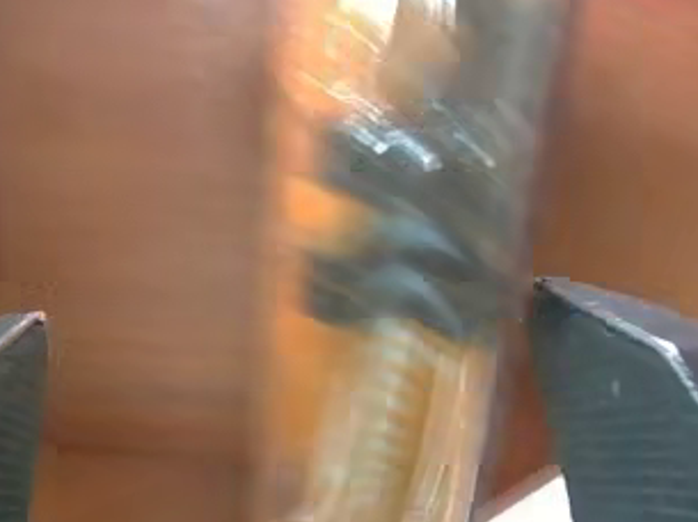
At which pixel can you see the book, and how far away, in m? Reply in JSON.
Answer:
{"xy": [410, 191], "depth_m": 0.092}

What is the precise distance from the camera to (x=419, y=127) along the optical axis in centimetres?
9.1

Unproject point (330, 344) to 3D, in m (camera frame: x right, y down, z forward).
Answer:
(-0.002, 0.009, 0.097)

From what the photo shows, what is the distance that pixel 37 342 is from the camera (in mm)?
100

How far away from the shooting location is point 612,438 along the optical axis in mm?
90

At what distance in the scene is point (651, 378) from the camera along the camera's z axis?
8.4 centimetres

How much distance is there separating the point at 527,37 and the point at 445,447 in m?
0.042

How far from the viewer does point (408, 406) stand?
9.6cm

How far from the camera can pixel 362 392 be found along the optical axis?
0.316 feet

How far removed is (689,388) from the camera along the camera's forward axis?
78 mm

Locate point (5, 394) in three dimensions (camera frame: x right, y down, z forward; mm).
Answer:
(-33, 13, 83)

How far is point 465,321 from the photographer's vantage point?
0.093 meters
